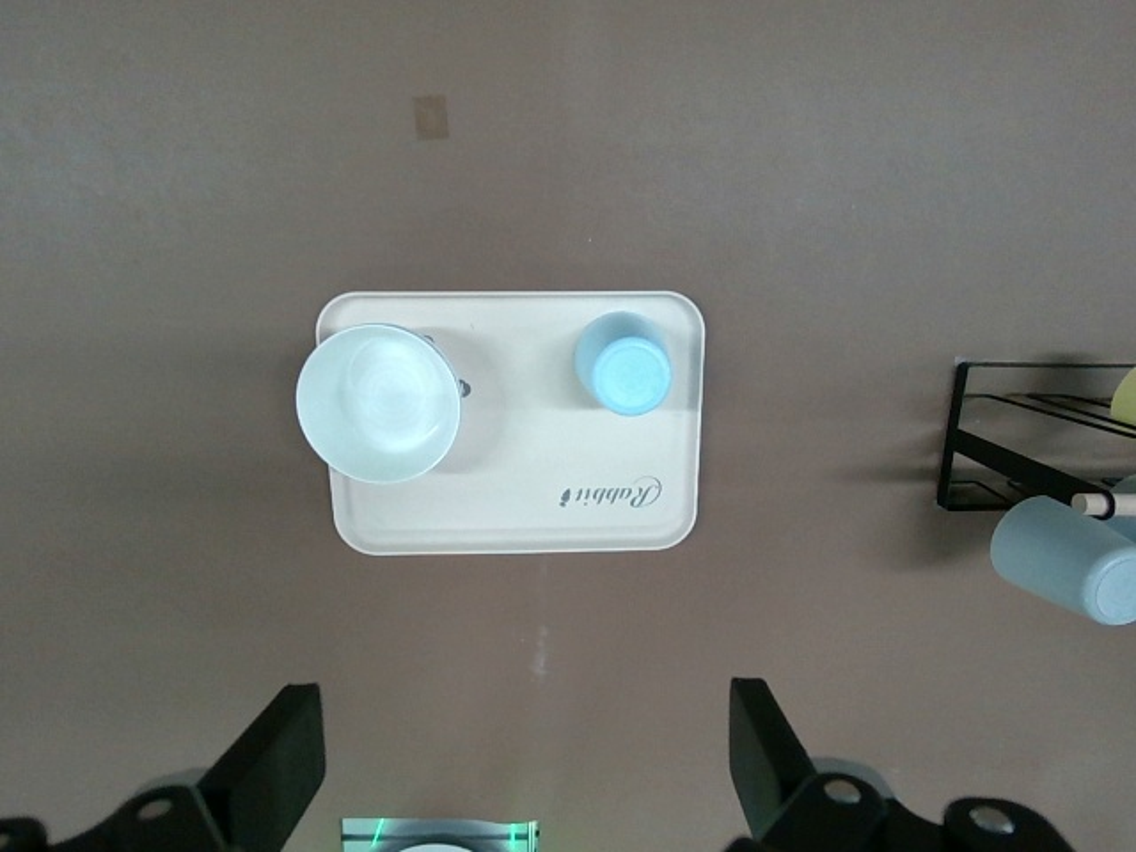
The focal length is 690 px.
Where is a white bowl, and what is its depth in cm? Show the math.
Position in the image: (377, 403)
Edge pixels: (295, 397), (459, 410)
Span in pixels = sqrt((459 - 295)^2 + (410 - 397)^2) = 165 px
True span ≈ 11.9 cm
Depth = focal length * true span / span in pixels = 690 * 11.9 / 165 = 49.8 cm
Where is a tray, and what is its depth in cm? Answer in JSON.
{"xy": [515, 515], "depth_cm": 58.9}
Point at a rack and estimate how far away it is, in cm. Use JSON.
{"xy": [1030, 433], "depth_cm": 59.1}
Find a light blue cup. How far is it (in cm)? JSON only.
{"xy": [627, 366], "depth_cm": 47.1}
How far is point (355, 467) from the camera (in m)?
0.518
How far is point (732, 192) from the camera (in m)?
0.531
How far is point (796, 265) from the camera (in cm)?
54.8
